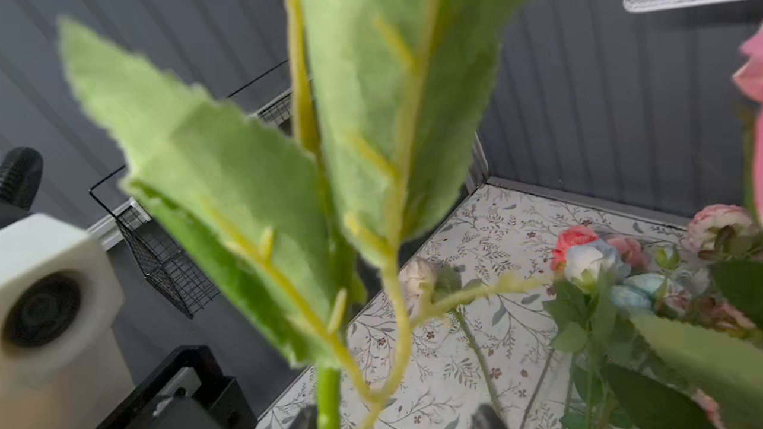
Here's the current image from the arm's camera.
Query: Where is the white rose at <327, 408> vertically relative to where my hand is pointing, in the wrist camera image? A rough figure will do. Reply in plain English.
Result: In the wrist camera image, the vertical offset of the white rose at <327, 408> from the gripper's pointing line is 20 mm up.
Query: Camera distance of the white rose at <327, 408>? A rough figure will do. Reply in plain English.
Result: The white rose at <327, 408> has a depth from the camera of 76 mm.
Query: Need to know: does aligning with the white rose at <327, 408> require a leftward move of the jaws?
Result: Yep.
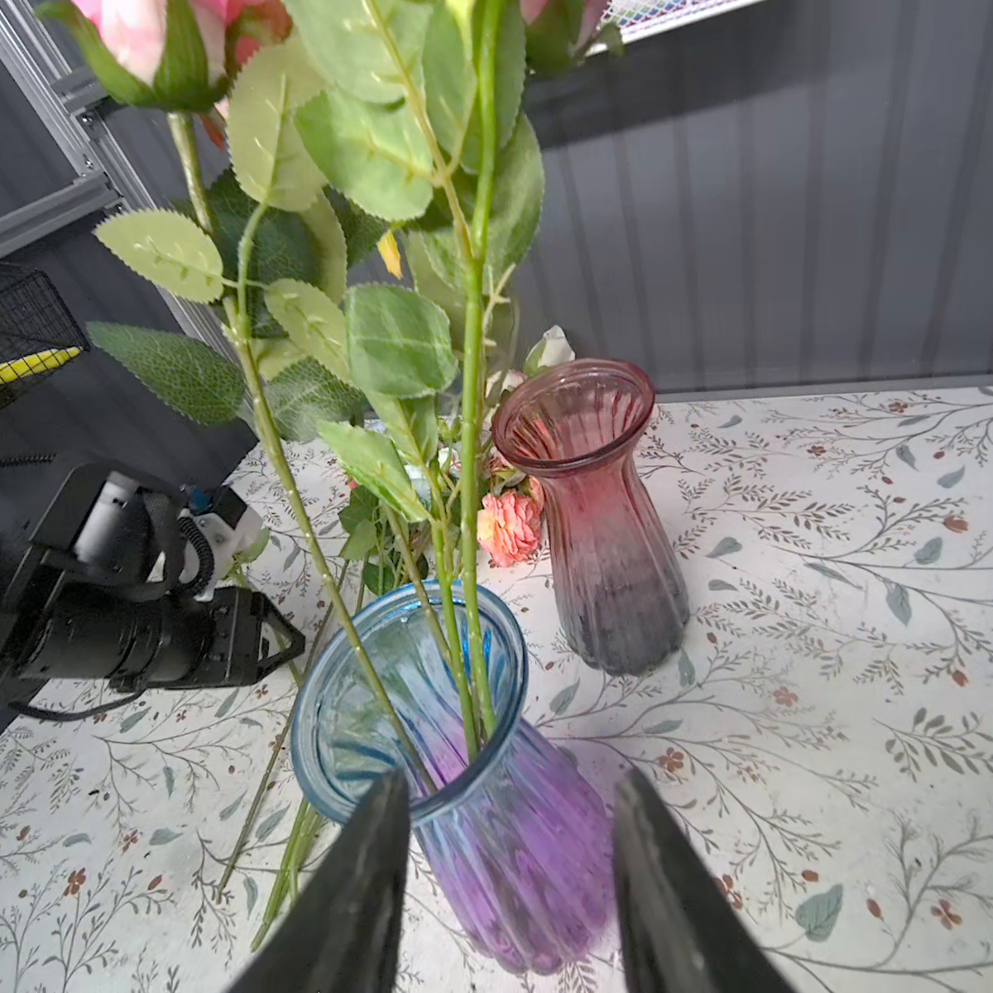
Query: Camera distance of the pink vase at <597, 515>? A rough figure will do. Reply in plain English.
Result: The pink vase at <597, 515> has a depth from the camera of 346 mm.
Query: Need to know: does aligning with the pink vase at <597, 515> require a leftward move of the jaws?
Result: Nope.
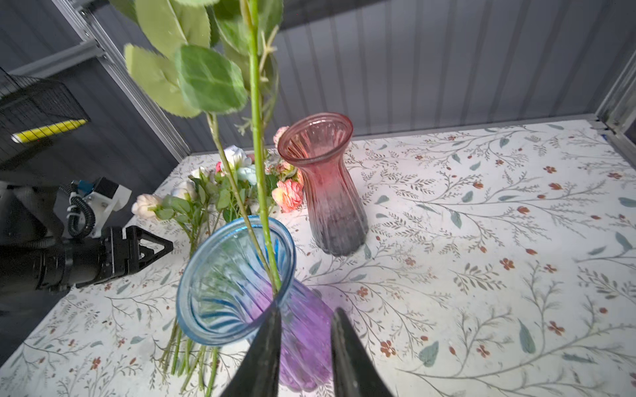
Query: Camera distance of the pink-and-grey vase at <330, 192>? A rough figure will do. Reply in plain English.
Result: The pink-and-grey vase at <330, 192> has a depth from the camera of 310 mm.
Query: Need to know: does aligning with the pink-and-grey vase at <330, 192> require a leftward move of the jaws?
Result: Nope.
